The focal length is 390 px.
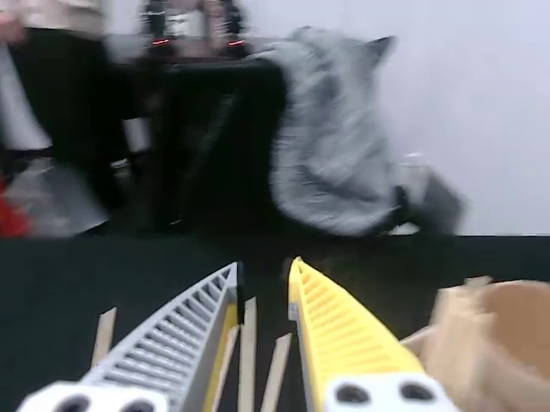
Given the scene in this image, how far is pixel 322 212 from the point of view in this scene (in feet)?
1.762

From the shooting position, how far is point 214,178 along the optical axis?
0.592 m

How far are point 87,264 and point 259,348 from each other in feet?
0.788

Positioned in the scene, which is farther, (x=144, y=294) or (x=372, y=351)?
(x=144, y=294)

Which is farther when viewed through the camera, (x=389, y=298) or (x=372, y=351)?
(x=389, y=298)

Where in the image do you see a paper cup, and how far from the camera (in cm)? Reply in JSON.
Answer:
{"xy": [507, 339], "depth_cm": 25.9}

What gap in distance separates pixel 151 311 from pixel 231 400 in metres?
0.134

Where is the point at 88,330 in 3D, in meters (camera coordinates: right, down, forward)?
(-0.185, 0.135, 0.408)

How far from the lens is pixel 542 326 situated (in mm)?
249

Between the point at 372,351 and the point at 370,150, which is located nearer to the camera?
the point at 372,351

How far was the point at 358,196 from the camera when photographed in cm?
52.0

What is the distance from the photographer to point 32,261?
48.7cm

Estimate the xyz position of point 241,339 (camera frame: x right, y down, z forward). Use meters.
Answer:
(-0.024, 0.142, 0.400)

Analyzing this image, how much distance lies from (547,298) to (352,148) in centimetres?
29.8

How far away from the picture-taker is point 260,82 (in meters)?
0.523

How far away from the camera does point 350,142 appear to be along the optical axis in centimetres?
50.7

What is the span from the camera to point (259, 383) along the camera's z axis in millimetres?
365

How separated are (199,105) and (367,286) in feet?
1.049
